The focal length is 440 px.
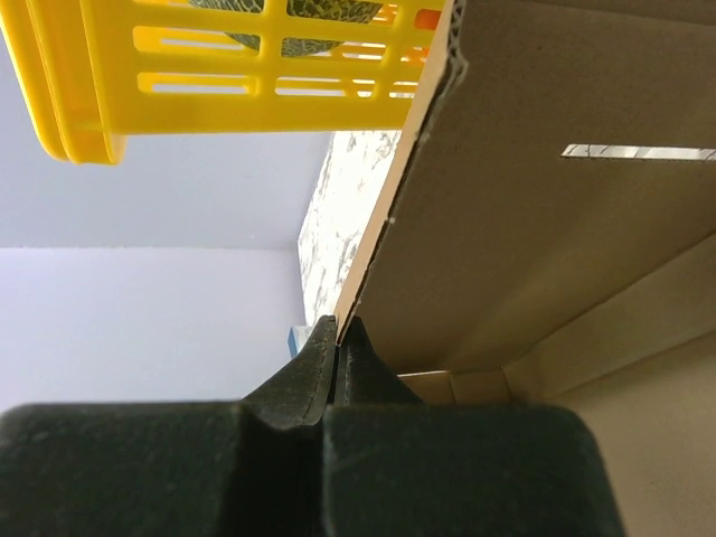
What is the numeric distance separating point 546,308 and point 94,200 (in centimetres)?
76.1

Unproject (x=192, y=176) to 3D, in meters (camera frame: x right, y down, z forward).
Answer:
(-0.278, -0.157, 0.724)

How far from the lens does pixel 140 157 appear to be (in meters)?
0.668

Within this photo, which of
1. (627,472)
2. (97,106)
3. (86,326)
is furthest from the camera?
(86,326)

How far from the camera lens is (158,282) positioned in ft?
2.724

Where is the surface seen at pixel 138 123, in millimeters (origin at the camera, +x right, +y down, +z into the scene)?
(-85, -56, 167)

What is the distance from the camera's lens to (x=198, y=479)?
31mm

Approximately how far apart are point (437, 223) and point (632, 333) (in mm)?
130

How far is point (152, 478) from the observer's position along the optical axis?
3.1cm

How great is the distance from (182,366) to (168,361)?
2.6 centimetres

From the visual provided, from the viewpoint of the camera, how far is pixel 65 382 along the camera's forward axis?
2.288 feet

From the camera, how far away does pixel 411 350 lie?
0.676ft

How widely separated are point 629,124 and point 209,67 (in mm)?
138

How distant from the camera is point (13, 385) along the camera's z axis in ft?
2.215

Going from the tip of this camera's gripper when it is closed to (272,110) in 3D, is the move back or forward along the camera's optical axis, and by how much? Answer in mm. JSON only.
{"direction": "forward", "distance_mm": 32}

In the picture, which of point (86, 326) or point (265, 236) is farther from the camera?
point (265, 236)

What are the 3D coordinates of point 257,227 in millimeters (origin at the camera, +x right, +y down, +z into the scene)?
(-205, -86, 874)

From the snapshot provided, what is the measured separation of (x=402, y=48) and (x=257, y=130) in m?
0.068

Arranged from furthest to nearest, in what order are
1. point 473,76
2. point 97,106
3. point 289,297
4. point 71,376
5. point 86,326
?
point 289,297 → point 86,326 → point 71,376 → point 97,106 → point 473,76

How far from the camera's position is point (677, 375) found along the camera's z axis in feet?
0.570

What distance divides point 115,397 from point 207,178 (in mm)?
389

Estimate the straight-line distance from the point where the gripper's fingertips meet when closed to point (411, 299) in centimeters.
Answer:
2.6

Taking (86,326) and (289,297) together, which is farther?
(289,297)

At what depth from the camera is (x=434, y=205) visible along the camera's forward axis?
0.108m

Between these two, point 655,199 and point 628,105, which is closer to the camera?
point 628,105

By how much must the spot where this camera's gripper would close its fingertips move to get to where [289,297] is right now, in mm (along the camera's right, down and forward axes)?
(-140, 34, 747)

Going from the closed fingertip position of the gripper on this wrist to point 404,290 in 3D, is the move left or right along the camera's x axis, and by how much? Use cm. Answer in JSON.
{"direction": "right", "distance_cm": 2.0}
